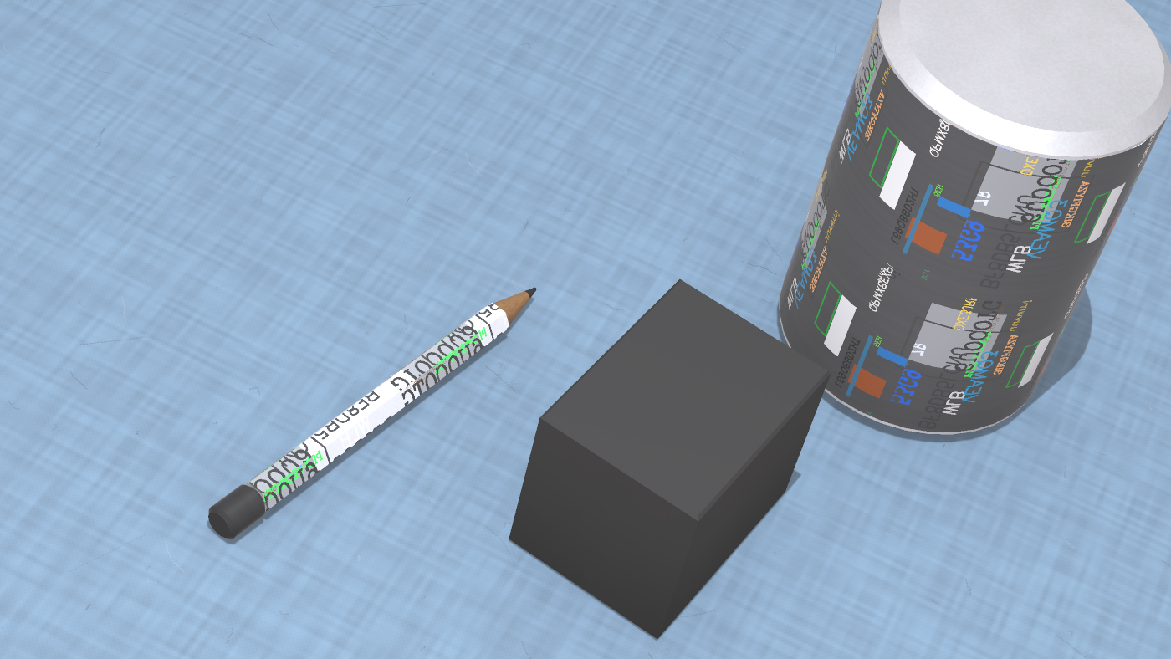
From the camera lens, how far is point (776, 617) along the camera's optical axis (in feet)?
1.91

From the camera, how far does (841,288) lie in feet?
1.99

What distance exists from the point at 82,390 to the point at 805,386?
0.586 ft

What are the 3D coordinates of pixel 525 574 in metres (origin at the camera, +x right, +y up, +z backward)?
(-0.014, -0.059, -0.577)

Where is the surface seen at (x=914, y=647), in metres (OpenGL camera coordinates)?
(0.081, -0.078, -0.583)

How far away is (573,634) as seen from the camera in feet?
1.86

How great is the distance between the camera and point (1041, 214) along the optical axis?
0.57 m

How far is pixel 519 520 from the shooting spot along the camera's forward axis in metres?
0.57

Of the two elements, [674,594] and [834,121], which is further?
[834,121]

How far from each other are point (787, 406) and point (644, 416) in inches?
1.40

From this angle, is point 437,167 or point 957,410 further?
point 437,167

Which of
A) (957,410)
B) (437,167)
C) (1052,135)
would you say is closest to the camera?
(1052,135)

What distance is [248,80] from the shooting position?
0.68m

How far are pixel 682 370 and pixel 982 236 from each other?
7.9 cm

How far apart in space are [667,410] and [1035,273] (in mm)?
100

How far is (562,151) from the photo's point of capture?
2.228 feet

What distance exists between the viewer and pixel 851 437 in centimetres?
62.5
